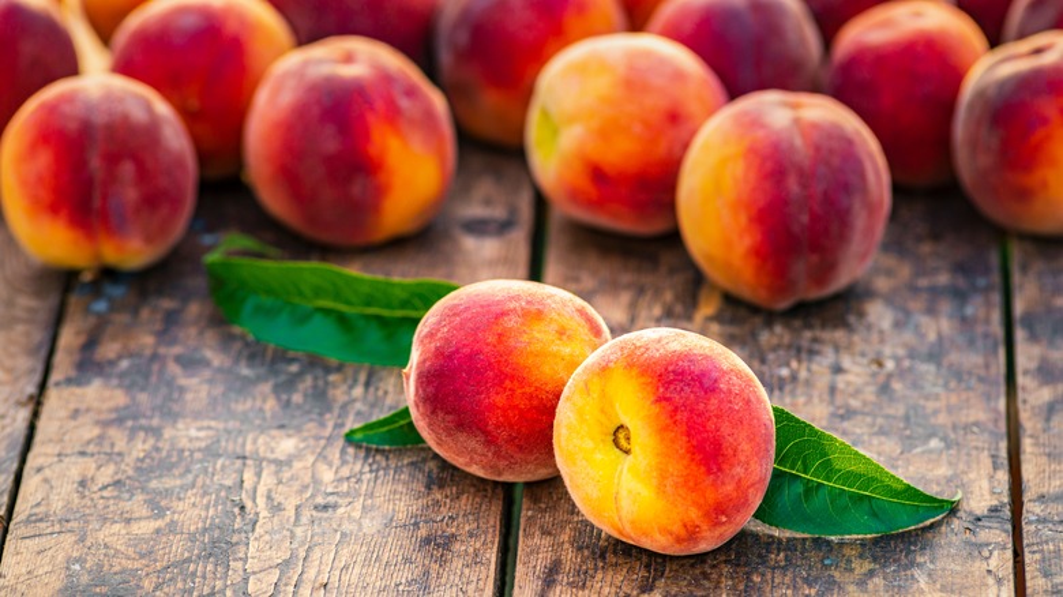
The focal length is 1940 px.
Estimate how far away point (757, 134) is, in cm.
71.5
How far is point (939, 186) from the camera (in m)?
0.816
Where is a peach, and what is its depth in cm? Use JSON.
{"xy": [665, 440], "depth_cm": 58.4}
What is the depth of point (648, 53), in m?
0.765
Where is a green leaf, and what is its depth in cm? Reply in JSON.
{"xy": [318, 303], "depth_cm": 71.0}
